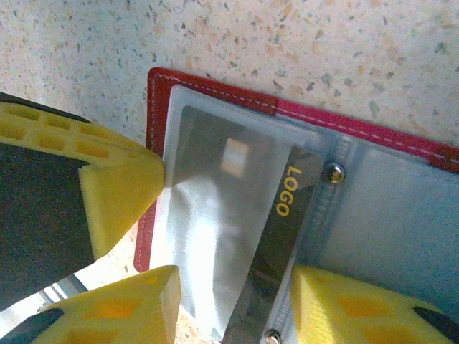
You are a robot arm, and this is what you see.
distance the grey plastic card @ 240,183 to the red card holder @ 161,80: 5.5 cm
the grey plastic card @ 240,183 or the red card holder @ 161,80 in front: the grey plastic card
